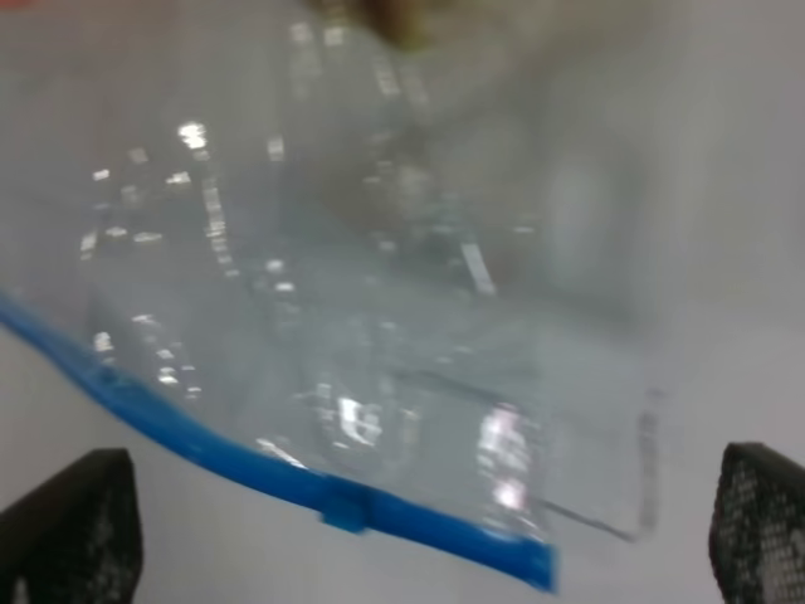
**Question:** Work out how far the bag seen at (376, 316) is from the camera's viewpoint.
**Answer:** ~10 inches

